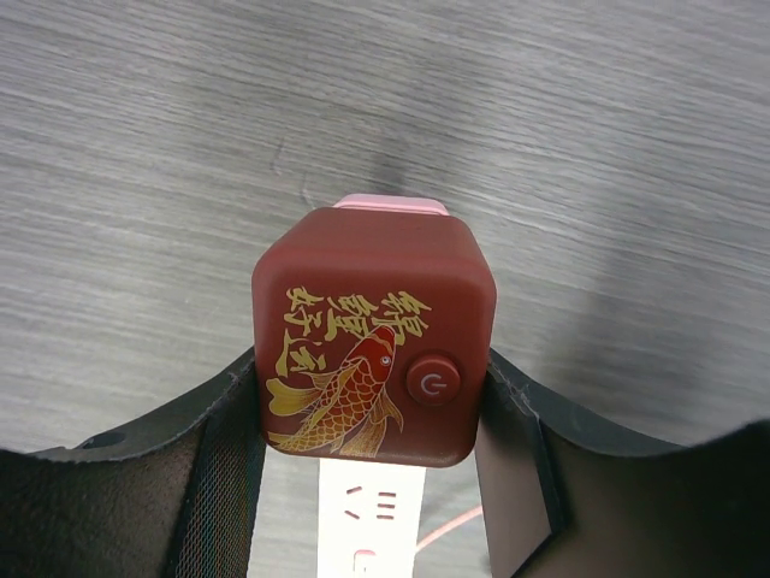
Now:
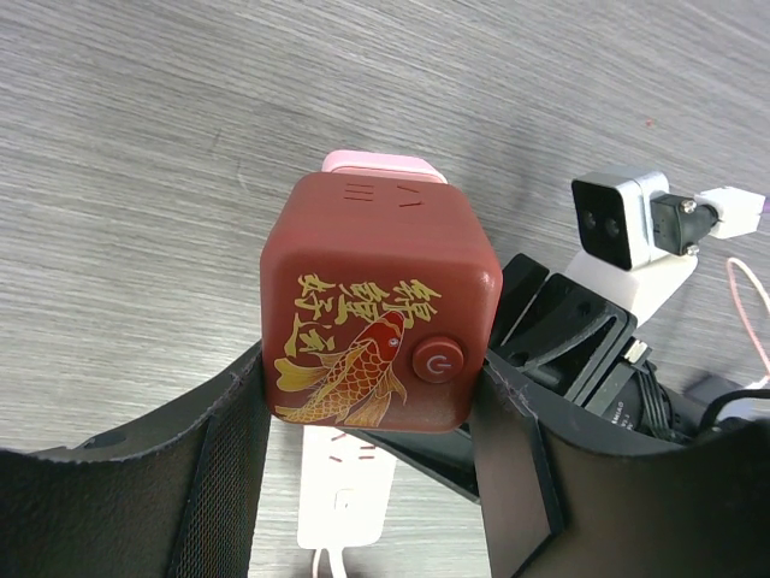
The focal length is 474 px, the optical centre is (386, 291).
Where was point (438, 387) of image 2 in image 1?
moved
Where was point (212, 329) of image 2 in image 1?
hidden
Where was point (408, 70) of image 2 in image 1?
[516, 49]
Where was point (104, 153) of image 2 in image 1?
[162, 171]
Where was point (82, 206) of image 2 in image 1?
[145, 228]
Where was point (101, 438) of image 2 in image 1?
on the gripper
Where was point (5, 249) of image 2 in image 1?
[79, 271]
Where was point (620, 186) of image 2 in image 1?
moved
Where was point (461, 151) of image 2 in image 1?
[584, 151]
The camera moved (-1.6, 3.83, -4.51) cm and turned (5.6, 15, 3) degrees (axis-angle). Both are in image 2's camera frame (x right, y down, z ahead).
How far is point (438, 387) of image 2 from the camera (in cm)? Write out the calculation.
In image 1: it moved, so can't triangulate
Estimated depth ~ 11.6 cm
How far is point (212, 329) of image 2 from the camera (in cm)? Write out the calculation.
In image 1: hidden, so can't triangulate
Estimated depth ~ 25.5 cm
